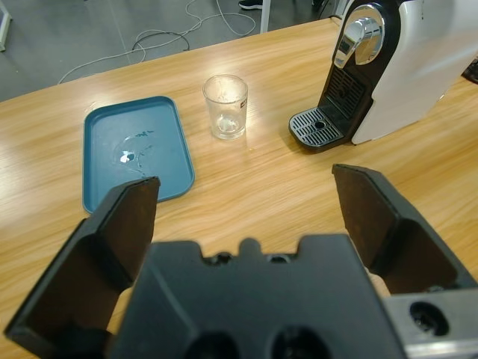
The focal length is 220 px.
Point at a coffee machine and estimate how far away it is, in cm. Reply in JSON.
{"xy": [403, 68], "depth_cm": 27.8}
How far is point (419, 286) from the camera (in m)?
0.067
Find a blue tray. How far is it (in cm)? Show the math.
Location: (134, 153)
Edge pixels: (83, 161), (186, 144)
Size in pixels = sqrt((186 - 83)^2 + (161 - 144)^2) = 104 px
Real size: about 17.4 cm
Depth = focal length * real size / size in pixels = 220 * 17.4 / 104 = 36.8 cm
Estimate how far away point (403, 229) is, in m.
0.072
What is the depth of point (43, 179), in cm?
36.5
